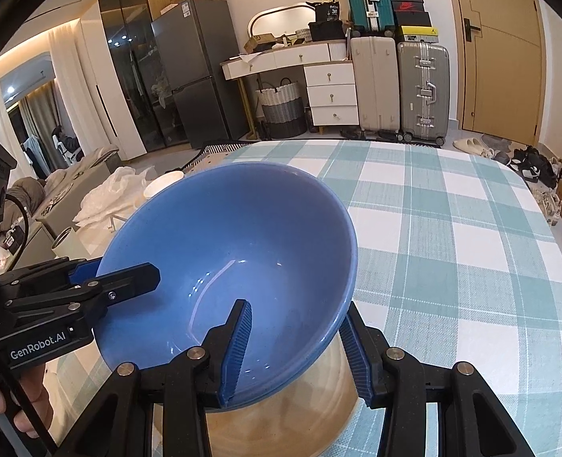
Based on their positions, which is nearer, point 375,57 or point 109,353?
point 109,353

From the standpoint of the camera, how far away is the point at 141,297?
0.483 ft

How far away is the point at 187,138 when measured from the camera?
2782 mm

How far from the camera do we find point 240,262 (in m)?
0.20

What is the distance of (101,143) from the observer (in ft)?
9.72

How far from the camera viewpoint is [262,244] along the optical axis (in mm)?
199

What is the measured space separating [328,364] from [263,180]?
0.529 feet

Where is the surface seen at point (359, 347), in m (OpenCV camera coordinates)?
(0.028, 0.042, 0.077)

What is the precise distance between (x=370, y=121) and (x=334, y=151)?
151.8 cm

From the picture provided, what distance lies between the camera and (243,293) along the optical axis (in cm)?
18.2

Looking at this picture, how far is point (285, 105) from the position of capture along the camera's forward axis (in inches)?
77.90

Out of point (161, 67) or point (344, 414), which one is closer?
point (344, 414)

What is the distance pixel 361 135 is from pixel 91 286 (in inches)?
81.04

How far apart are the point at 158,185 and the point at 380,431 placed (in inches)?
32.46

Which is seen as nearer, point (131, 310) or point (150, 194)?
point (131, 310)

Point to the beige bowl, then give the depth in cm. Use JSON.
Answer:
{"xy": [282, 429], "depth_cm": 14.8}

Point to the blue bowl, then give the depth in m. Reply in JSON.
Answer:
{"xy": [234, 258], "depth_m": 0.203}

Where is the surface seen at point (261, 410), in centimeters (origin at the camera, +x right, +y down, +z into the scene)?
(-1.9, 15.4, 16.7)

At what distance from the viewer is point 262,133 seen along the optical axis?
2323 millimetres
